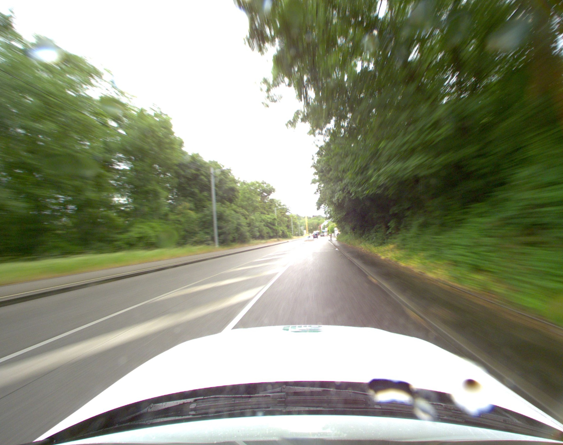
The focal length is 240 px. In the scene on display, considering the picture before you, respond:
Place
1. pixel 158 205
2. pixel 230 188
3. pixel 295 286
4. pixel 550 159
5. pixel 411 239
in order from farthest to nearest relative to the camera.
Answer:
pixel 230 188 → pixel 158 205 → pixel 411 239 → pixel 295 286 → pixel 550 159

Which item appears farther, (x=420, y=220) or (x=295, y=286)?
(x=420, y=220)

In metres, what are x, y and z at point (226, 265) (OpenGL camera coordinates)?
(-2.87, -2.24, -13.02)

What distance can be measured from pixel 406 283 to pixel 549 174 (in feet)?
11.9

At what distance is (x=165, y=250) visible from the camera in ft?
60.1

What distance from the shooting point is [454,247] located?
6.47 m

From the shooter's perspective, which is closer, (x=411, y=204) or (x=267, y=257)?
(x=411, y=204)

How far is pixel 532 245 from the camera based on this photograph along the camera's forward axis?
13.9ft

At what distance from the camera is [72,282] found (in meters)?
8.76

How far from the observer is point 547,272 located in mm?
3720

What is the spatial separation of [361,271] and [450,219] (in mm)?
3573

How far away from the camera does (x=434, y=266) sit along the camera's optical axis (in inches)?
286

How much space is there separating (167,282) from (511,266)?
916 centimetres

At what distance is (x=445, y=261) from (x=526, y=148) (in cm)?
321

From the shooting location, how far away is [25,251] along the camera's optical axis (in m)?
15.6

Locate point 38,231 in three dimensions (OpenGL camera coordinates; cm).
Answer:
(-1561, -61, -1688)

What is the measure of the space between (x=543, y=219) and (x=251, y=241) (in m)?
37.9

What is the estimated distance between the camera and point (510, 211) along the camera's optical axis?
16.4 ft

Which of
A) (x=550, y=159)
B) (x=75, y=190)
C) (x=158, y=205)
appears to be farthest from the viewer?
(x=158, y=205)

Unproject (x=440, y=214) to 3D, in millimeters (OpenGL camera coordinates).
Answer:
(5912, 276, -8587)

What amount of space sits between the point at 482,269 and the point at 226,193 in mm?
32120

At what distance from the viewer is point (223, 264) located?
13.2 meters

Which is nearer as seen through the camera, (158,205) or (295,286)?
(295,286)
